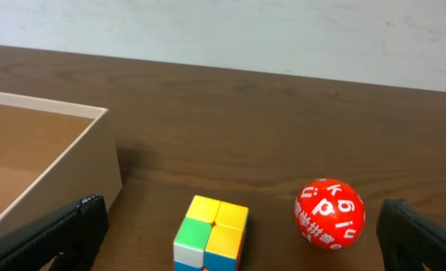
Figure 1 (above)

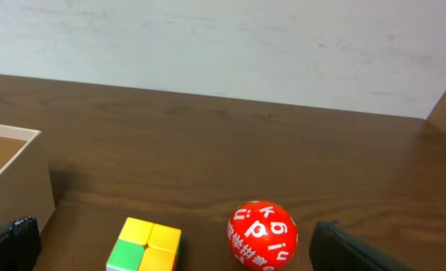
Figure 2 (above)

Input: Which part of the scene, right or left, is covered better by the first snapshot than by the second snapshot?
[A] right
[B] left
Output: [B] left
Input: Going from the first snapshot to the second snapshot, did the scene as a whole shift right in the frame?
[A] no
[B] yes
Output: [A] no
